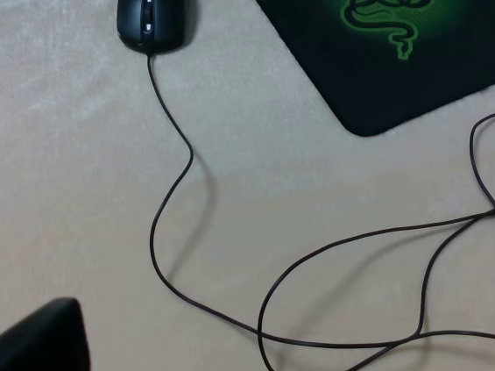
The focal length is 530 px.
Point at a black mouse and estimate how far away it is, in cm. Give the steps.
Pixel: (151, 11)
Edges: (116, 20), (184, 20)
Apparent span = 184 - 116 = 68 px
Real span ≈ 5.7 cm
Distance = focal length * real span / apparent span = 530 * 5.7 / 68 = 44.4 cm
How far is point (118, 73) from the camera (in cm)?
45.3
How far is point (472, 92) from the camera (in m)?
0.440
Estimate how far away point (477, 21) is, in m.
0.481
